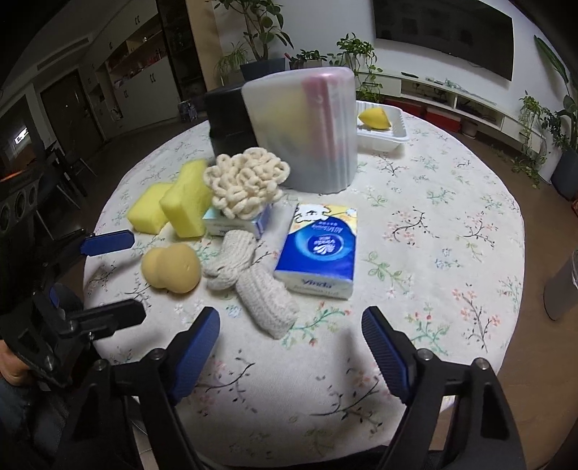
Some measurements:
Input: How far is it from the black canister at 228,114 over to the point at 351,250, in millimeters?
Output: 199 millimeters
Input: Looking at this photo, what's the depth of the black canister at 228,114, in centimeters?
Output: 20.9 centimeters
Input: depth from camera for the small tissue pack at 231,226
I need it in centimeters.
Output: 18.5 centimeters
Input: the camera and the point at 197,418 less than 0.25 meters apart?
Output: yep
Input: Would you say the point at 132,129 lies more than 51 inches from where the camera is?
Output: yep
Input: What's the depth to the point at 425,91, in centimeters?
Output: 131.4 centimeters
